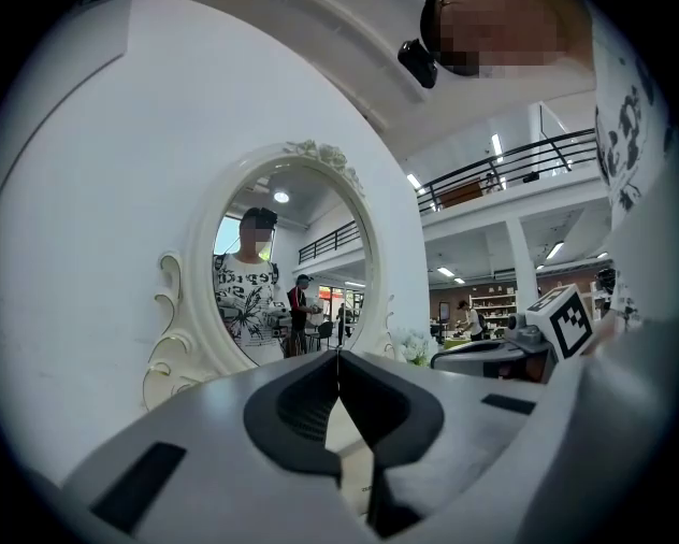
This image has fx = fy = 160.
Prompt: Compute the depth difference, the point at (437, 206) minus the point at (457, 388). No need to be exact.
Response: 290 cm

Prompt: Compute the depth difference, the point at (405, 275) minus the point at (207, 173). No need to be exact.
Response: 50 cm

Prompt: Compute the depth difference, the point at (190, 214) minus the point at (434, 375). No need to be exact.
Response: 15 cm

Prompt: Camera distance of the point at (247, 359)? No need to be exact.
Response: 26 cm

Prompt: Between the point at (405, 275) and the point at (457, 388), how far is it? No need to be exact.
Response: 74 cm

Prompt: How far from the point at (434, 375) is the point at (437, 206)? No need to be exact.
Response: 378 cm

Prompt: I need the actual distance from the point at (247, 359) to the point at (190, 214), not the on-screen one. No need to be exact.
Response: 28 cm

